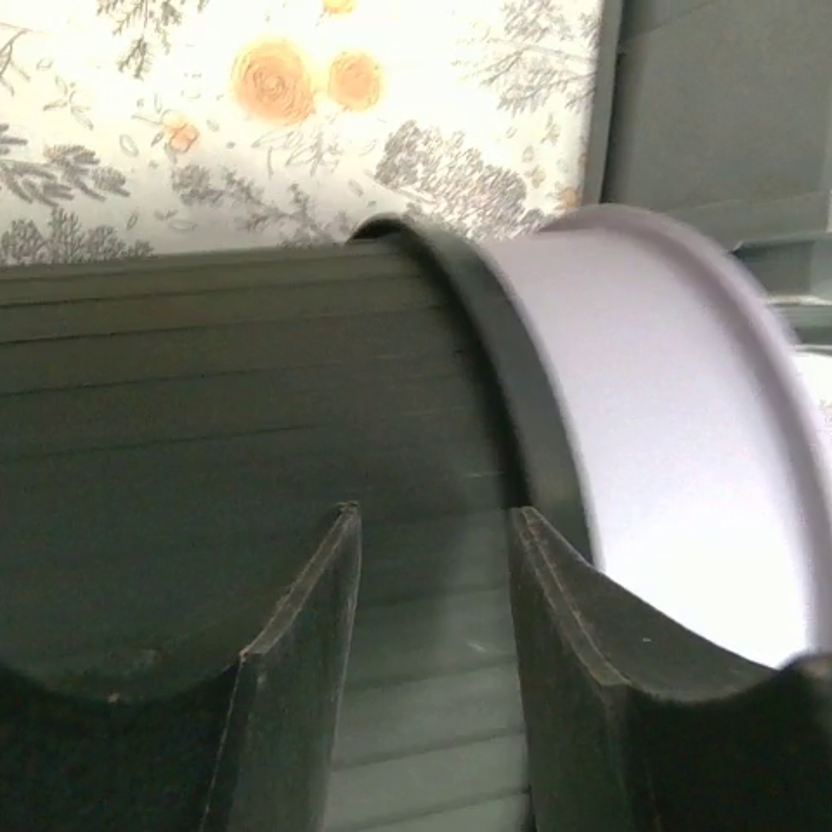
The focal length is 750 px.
**On which side, left or right, of the fingers is the bucket seen at column 694, row 420?
(a) left (b) right**
b

**How far past the fingertips, in the pointing direction, is the bucket seen at column 694, row 420?
(a) 60 millimeters (b) 37 millimeters**
b

